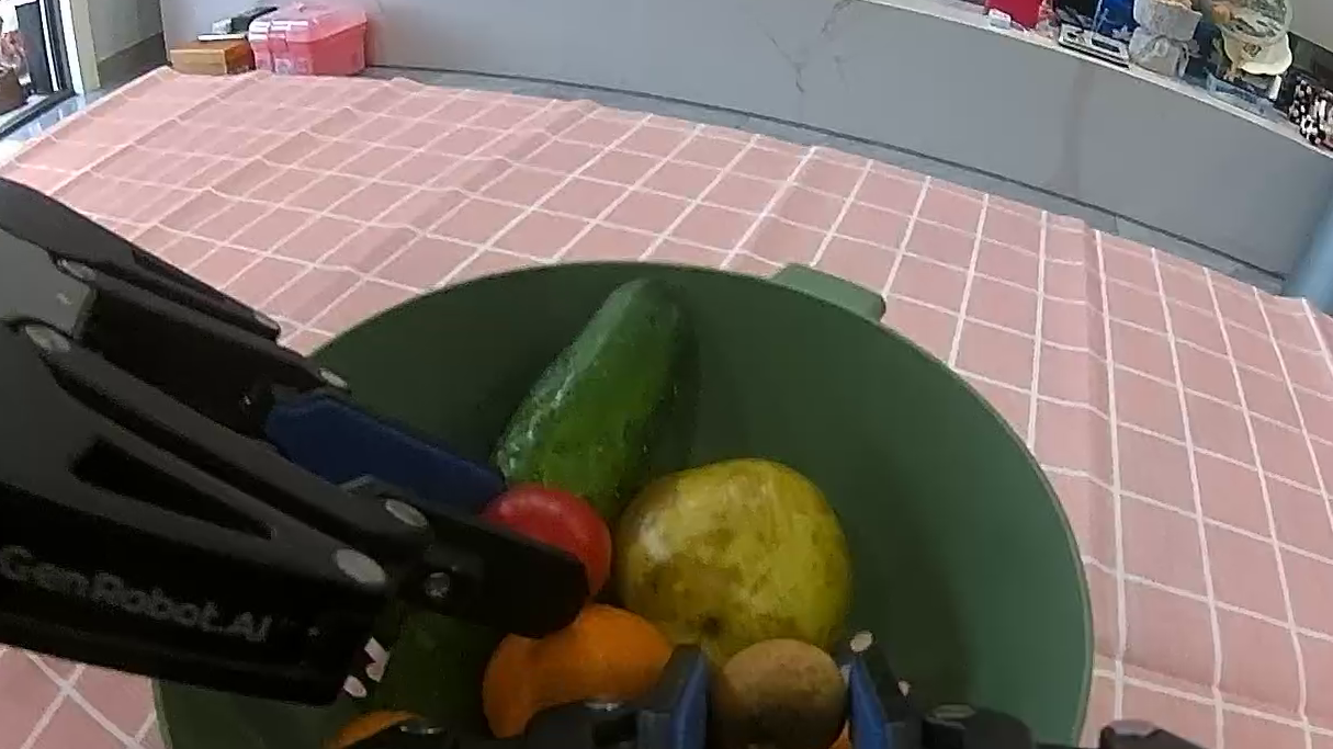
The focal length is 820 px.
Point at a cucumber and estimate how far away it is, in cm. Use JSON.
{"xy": [583, 433], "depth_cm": 19.2}
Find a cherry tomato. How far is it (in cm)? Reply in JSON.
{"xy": [552, 512], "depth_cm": 16.3}
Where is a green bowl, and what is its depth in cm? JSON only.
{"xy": [967, 557], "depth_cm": 19.9}
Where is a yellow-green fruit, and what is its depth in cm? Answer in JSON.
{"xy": [778, 695], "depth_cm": 14.0}
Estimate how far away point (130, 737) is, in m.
0.173
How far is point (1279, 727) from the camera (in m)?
0.228
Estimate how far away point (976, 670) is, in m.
0.188
